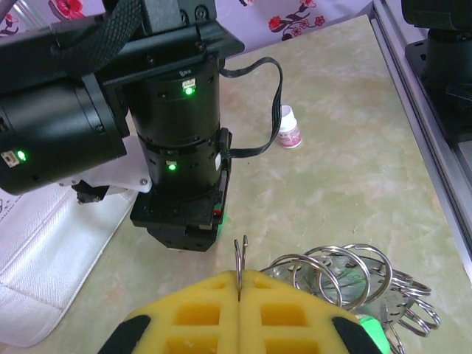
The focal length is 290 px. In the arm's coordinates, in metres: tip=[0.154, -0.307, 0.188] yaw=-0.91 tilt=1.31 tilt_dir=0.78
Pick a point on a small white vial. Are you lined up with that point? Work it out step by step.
Small white vial: at (289, 133)
Going straight down, the gripper lands: below the picture
Gap right in the picture ≈ 0.003 m
Gap up in the picture ≈ 0.248 m
Picture right, in the arm's axes = (cos(yaw), sin(yaw)) = (cos(-0.91), sin(-0.91)) = (0.614, -0.790)
Picture up, in the arm's axes = (-sin(yaw), cos(yaw)) = (0.790, 0.614)
Move = gap right × picture right + gap up × picture up = 0.003 × (0.614, -0.790) + 0.248 × (0.790, 0.614) = (0.198, 0.150) m
New position = tip + move = (0.154, -0.307) + (0.198, 0.150) = (0.352, -0.157) m
Distance to move = √(0.198² + 0.150²) = 0.248 m
Lined up (within 0.02 m)? 0.248 ≥ 0.02, so no
